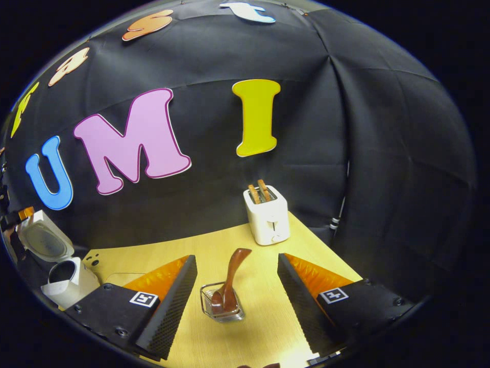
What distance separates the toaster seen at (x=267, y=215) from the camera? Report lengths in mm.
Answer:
480 millimetres.
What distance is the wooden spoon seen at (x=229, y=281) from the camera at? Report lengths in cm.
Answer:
29.8 centimetres.
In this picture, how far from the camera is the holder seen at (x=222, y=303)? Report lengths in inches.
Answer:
10.5 inches.
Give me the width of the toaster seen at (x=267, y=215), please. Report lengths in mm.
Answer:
128 millimetres.
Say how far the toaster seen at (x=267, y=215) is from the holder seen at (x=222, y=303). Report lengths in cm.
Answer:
31.1 centimetres.
